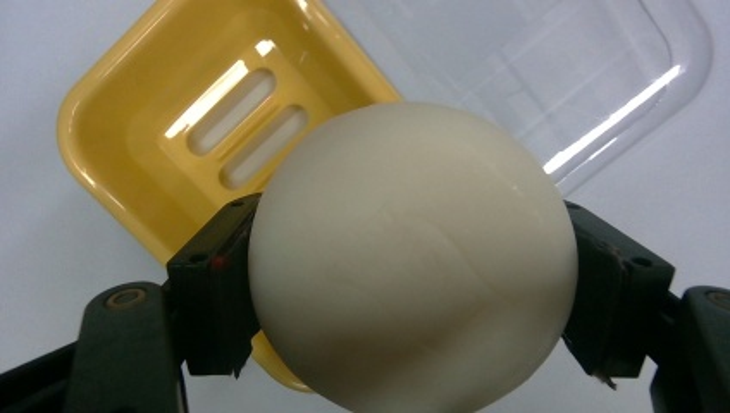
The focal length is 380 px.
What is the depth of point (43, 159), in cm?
15.3
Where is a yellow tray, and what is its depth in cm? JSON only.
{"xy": [226, 73], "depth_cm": 13.4}
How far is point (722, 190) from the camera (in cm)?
15.2
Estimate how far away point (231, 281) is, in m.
0.072
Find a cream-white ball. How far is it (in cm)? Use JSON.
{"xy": [414, 258], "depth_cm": 6.7}
